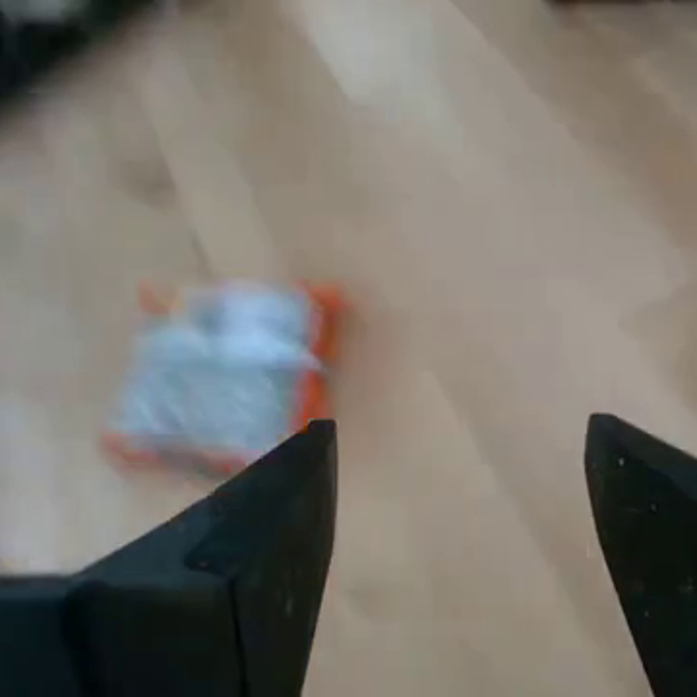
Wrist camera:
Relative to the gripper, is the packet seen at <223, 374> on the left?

Yes

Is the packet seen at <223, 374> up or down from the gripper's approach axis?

Down

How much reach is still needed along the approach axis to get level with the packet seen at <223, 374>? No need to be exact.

Approx. 0.21 m

